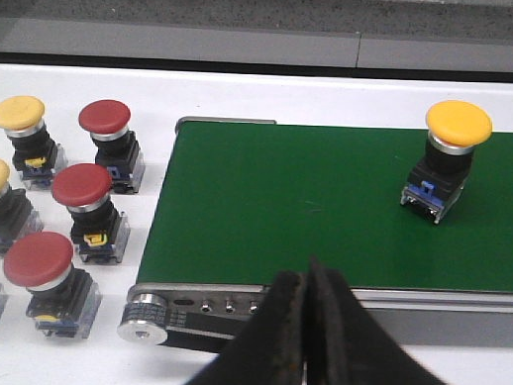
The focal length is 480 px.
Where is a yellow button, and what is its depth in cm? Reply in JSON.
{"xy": [460, 123], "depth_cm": 28.2}
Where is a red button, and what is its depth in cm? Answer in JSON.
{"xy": [40, 256], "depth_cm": 29.1}
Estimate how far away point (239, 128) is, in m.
0.382
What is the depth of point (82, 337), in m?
0.331
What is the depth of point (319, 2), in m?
0.487
